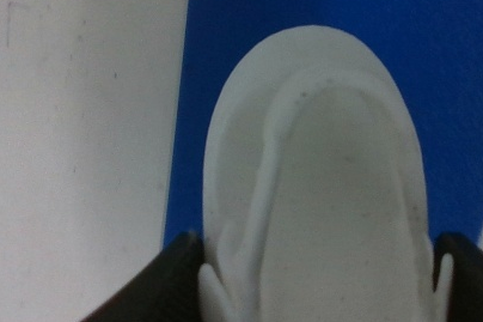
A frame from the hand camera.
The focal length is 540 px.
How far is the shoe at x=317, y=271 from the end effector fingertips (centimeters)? The gap is 0.7 centimeters.
